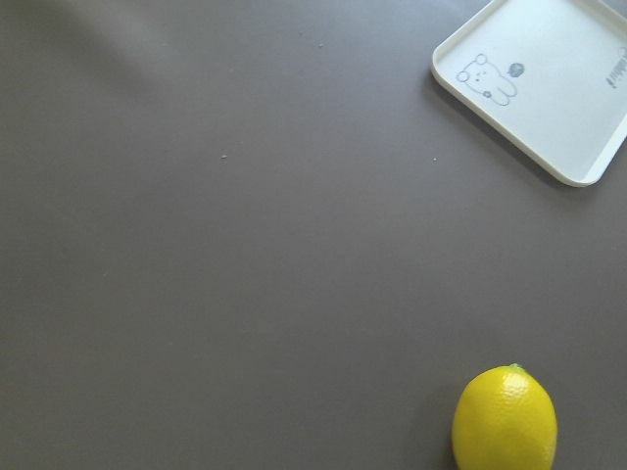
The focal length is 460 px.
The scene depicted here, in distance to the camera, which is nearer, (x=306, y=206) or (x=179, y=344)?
(x=179, y=344)

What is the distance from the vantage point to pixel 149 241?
355mm

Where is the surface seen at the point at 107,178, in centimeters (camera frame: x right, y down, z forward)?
(-16.7, -4.8, 36.9)

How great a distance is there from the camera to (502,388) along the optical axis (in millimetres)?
316

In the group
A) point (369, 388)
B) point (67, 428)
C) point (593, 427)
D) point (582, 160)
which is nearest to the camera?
point (67, 428)

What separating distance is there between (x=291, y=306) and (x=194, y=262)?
0.273ft

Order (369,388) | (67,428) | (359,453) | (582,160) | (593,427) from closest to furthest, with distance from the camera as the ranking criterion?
(67,428), (359,453), (369,388), (593,427), (582,160)

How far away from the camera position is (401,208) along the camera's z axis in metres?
0.42

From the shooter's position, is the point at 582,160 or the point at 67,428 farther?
the point at 582,160

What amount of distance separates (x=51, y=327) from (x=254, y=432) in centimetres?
15.8

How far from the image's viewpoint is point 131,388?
310mm

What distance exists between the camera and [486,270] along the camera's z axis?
16.06 inches

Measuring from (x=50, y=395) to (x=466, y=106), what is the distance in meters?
0.46

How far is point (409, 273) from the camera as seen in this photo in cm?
39.0

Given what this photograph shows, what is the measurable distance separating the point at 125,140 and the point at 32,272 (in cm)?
13.0

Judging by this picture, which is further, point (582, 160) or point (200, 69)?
point (582, 160)

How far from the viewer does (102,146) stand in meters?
0.38

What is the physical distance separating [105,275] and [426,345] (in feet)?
0.83

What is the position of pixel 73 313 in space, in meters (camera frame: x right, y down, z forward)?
(-0.170, 0.054, 0.323)

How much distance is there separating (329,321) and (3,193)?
26.9 centimetres

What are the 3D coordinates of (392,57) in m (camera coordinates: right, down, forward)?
(0.085, -0.196, 0.494)

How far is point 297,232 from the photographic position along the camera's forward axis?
38.5cm

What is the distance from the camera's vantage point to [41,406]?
295 mm
